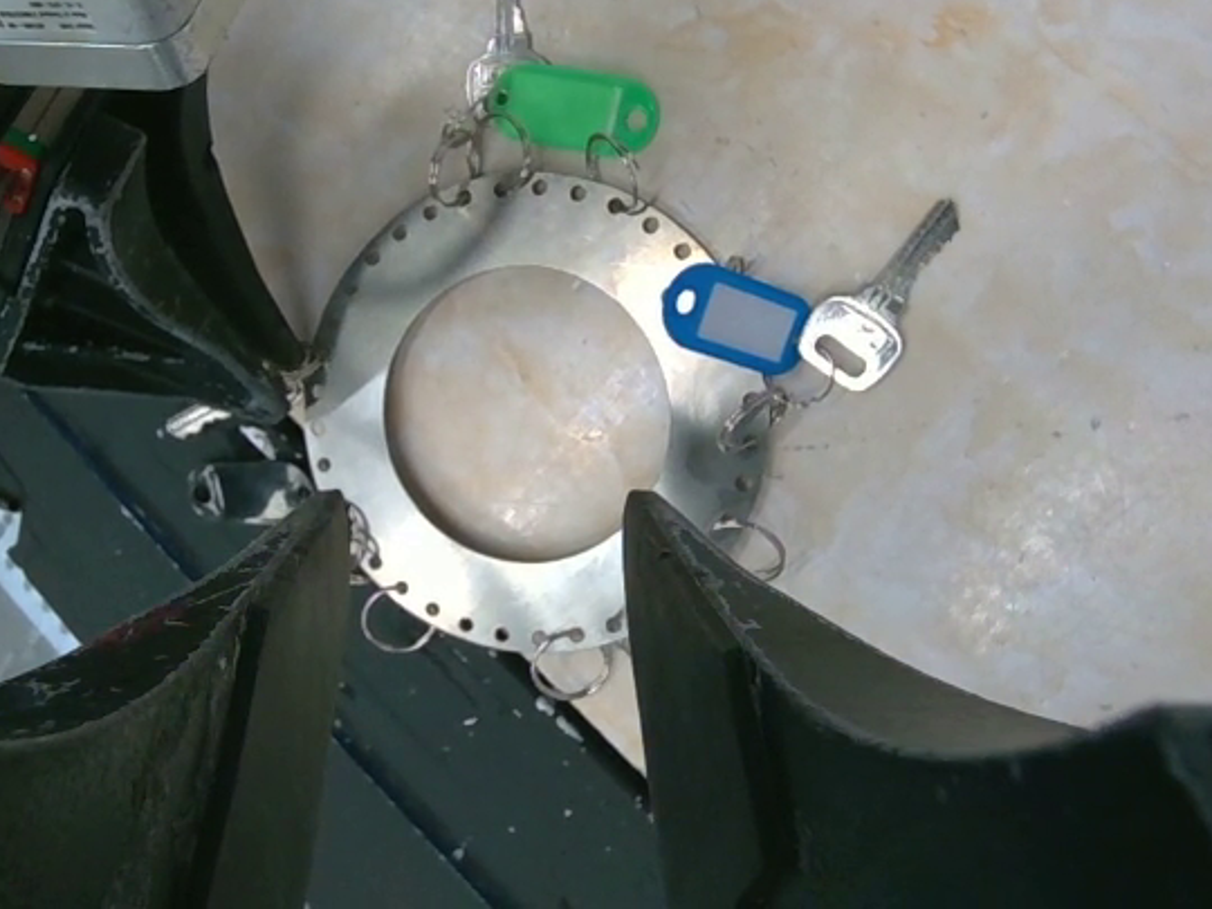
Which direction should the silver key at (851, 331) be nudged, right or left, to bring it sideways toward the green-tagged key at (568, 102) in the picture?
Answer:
left
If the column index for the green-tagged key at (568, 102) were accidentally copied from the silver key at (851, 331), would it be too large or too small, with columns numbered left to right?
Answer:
too large
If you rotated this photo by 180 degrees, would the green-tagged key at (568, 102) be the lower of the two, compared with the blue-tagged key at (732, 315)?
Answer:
yes
